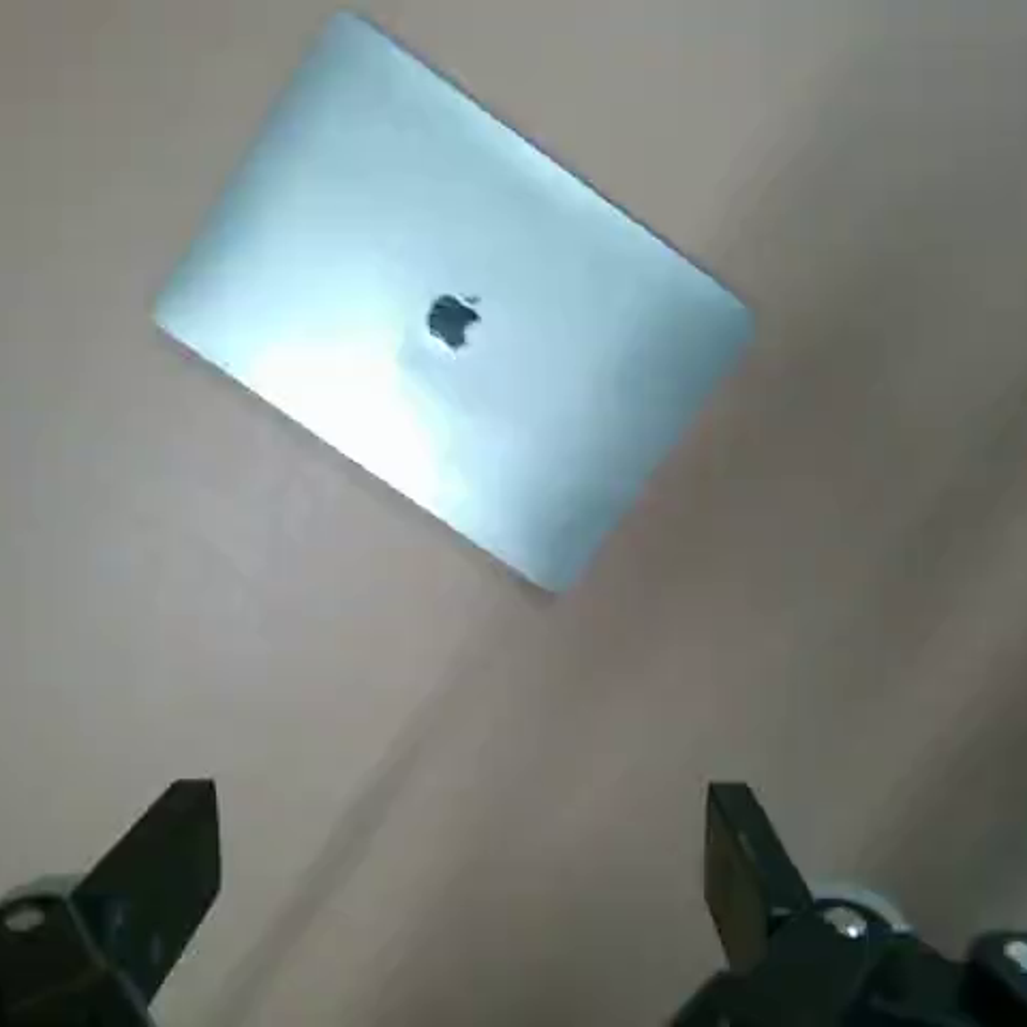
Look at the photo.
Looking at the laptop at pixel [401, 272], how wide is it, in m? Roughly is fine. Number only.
0.21
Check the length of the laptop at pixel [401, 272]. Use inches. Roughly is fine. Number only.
12
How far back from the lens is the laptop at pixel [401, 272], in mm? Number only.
487
